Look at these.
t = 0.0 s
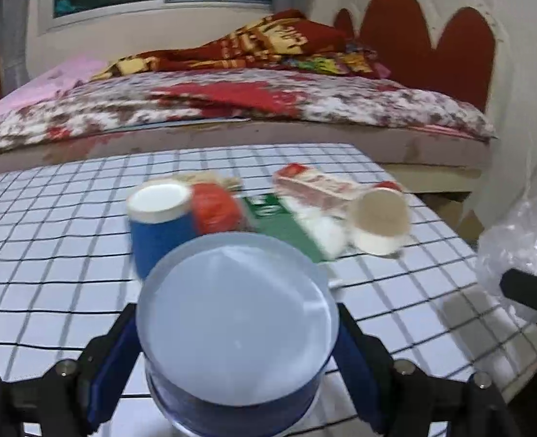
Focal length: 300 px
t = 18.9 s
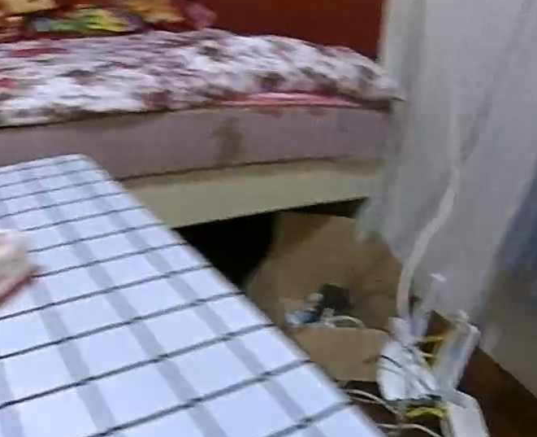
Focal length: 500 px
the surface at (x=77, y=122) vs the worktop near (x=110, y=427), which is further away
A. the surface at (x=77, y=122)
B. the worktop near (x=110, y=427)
A
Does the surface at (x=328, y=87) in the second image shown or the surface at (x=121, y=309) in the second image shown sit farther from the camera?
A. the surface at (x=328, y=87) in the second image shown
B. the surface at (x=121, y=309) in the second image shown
A
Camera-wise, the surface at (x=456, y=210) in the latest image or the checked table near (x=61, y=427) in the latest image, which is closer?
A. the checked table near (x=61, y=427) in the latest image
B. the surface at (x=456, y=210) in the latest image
A
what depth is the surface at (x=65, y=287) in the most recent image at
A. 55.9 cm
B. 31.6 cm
B
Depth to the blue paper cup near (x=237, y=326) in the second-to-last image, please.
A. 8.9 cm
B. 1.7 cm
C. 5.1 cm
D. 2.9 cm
A
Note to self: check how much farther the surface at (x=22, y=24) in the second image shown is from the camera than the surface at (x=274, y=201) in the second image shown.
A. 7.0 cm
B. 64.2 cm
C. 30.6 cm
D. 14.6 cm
C
